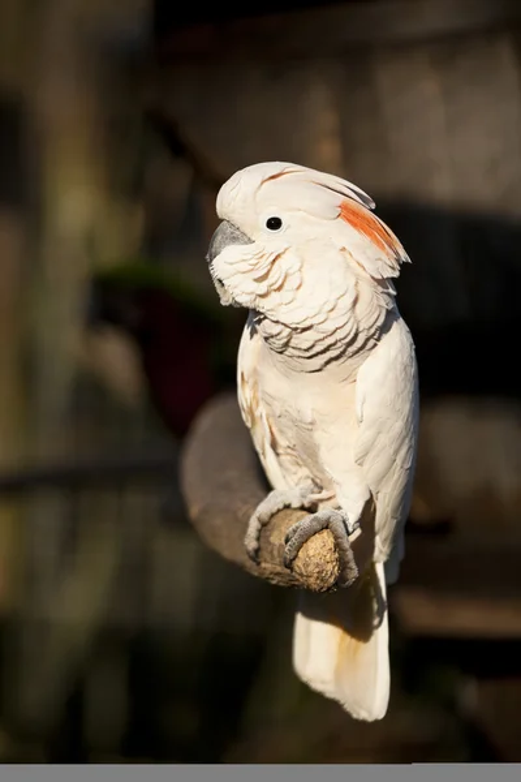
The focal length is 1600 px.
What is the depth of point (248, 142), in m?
1.569
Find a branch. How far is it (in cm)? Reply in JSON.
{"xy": [239, 495], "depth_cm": 132.0}
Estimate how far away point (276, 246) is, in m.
1.075
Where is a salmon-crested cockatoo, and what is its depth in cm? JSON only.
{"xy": [324, 402], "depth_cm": 114.4}
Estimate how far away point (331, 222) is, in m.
1.080
